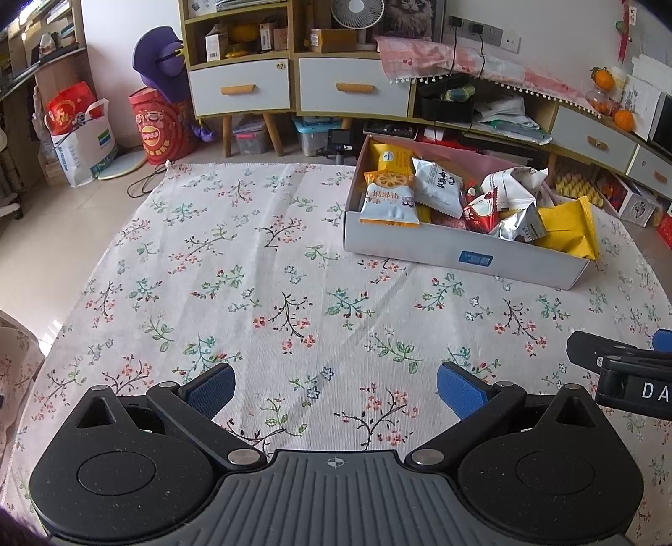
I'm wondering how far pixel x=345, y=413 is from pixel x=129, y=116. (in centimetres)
166.8
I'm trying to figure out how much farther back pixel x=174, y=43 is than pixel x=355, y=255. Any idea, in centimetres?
46.0
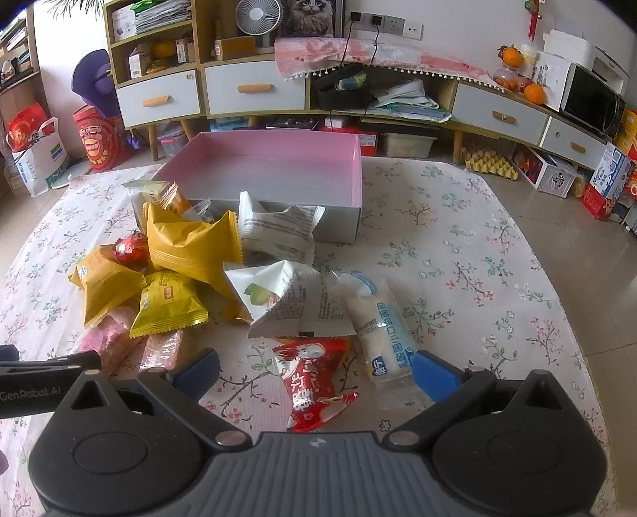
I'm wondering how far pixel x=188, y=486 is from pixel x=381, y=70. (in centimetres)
121.1
